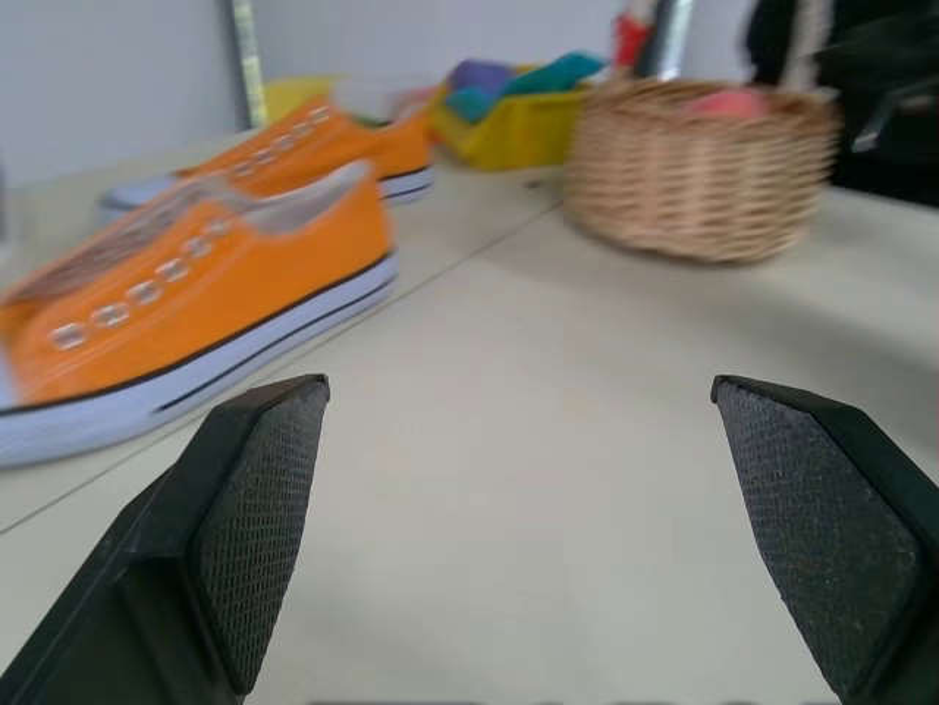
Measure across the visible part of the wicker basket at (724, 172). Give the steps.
Actual span ≈ 19.0 cm
Opposite edges: (570, 150), (822, 187)
Apparent span = √((822 - 570)² + (187 - 150)²) = 255 px
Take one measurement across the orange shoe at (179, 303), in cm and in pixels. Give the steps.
Actual span ≈ 10.1 cm
Opposite edges: (129, 216), (227, 387)
Apparent span = √((227 - 129)² + (387 - 216)²) = 197 px
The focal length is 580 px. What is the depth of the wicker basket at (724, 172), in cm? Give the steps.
Depth = focal length × actual span / apparent span = 580 × 19.0 / 255 = 43.2 cm
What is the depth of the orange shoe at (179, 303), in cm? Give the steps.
Depth = focal length × actual span / apparent span = 580 × 10.1 / 197 = 29.7 cm
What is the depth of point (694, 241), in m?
0.417
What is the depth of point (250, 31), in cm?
88.8
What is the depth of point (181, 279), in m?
0.282
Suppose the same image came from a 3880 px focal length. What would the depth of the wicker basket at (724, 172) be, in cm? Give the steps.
Depth = focal length × actual span / apparent span = 3880 × 19.0 / 255 = 289.1 cm
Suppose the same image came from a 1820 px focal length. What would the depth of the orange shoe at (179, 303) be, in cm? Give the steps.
Depth = focal length × actual span / apparent span = 1820 × 10.1 / 197 = 93.3 cm
